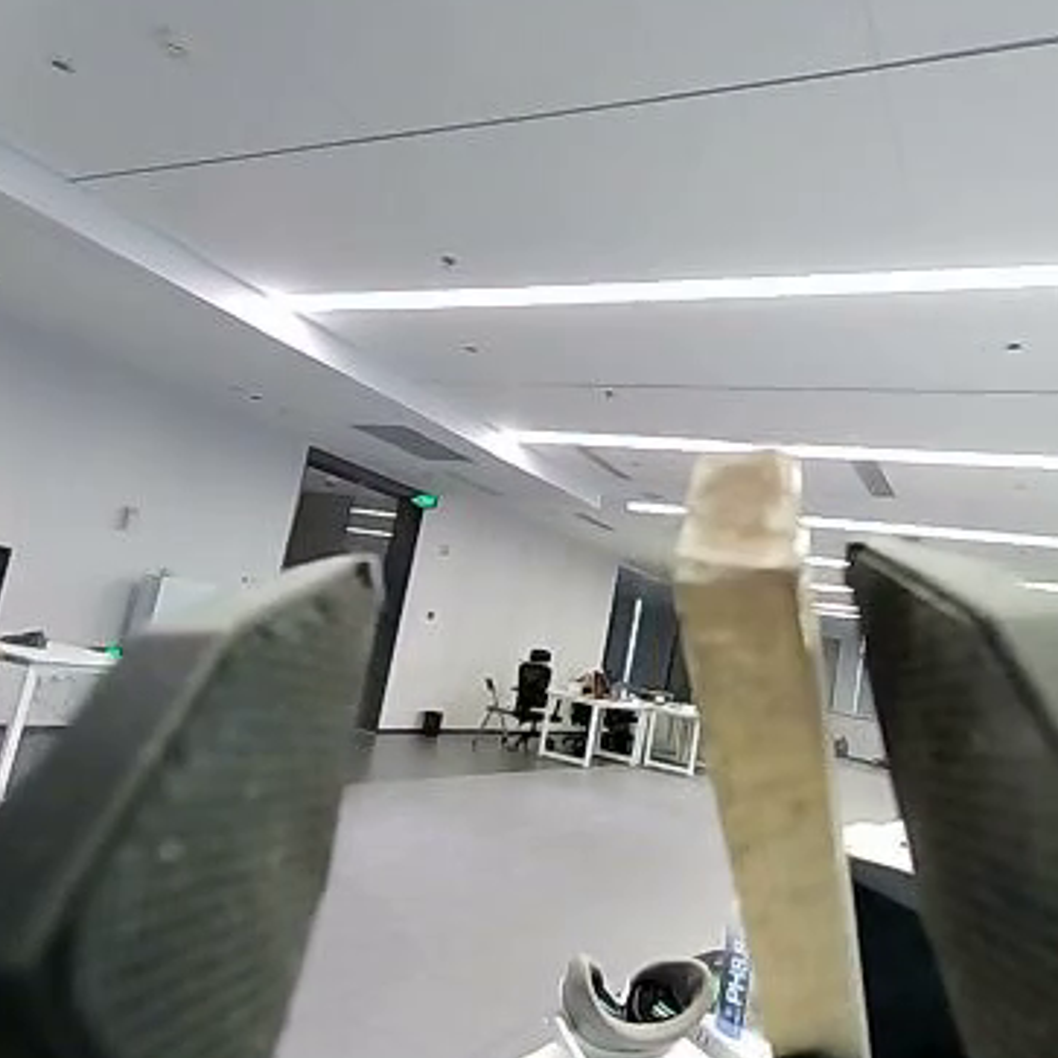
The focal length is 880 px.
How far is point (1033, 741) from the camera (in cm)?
6.6
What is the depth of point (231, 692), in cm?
7.1
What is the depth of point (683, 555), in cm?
9.7
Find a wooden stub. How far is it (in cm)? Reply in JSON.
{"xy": [756, 663], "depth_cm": 9.7}
